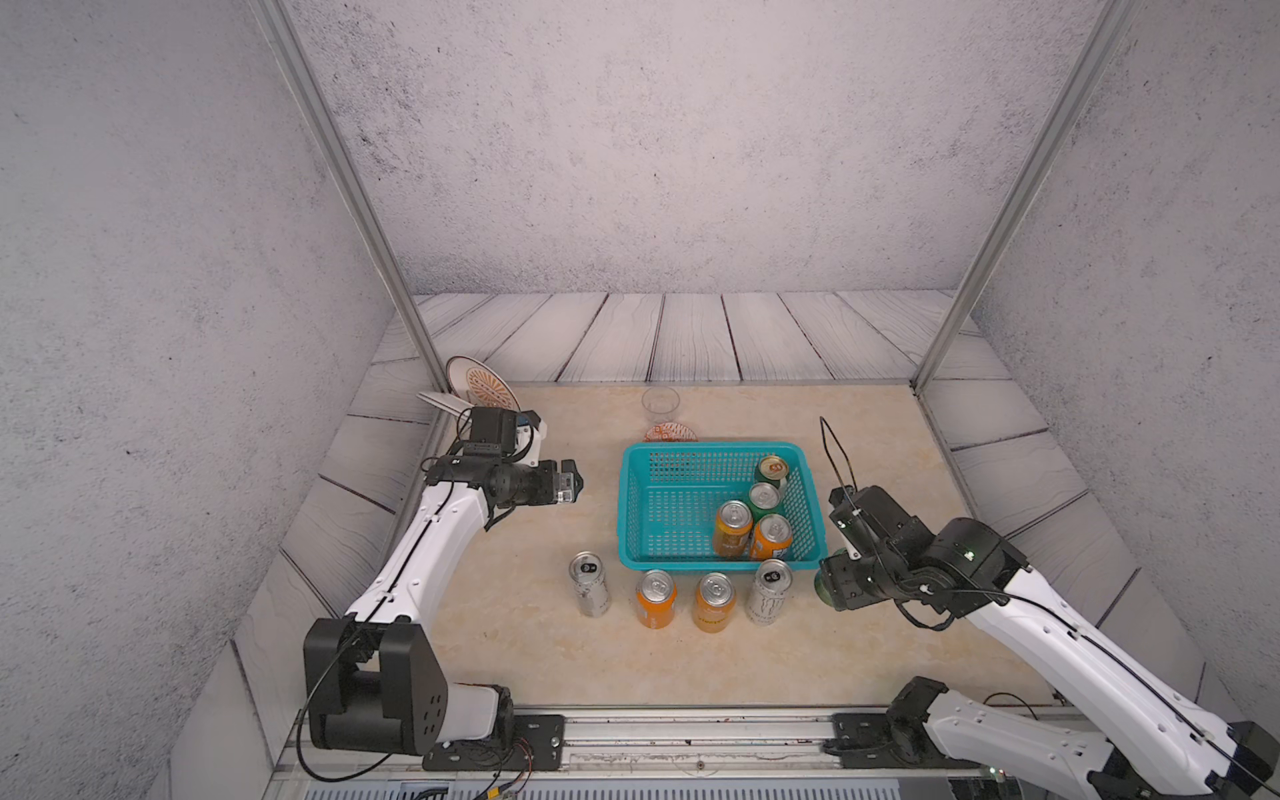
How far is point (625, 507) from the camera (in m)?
0.90
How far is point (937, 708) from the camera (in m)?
0.63
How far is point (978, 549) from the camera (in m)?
0.47
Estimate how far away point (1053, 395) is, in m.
0.86
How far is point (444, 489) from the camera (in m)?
0.56
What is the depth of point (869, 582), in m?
0.59
